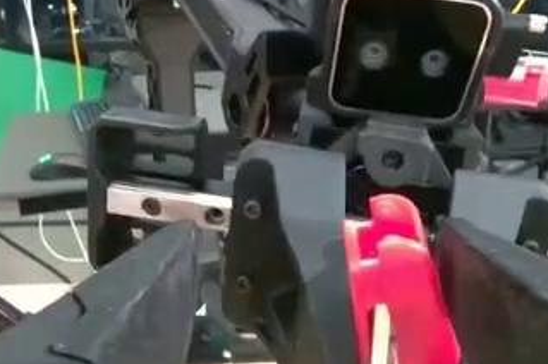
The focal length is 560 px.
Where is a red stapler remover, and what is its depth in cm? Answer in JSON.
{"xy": [395, 297], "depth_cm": 10.2}
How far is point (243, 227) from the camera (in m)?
0.156
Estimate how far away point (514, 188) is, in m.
0.152
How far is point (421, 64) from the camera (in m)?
0.173
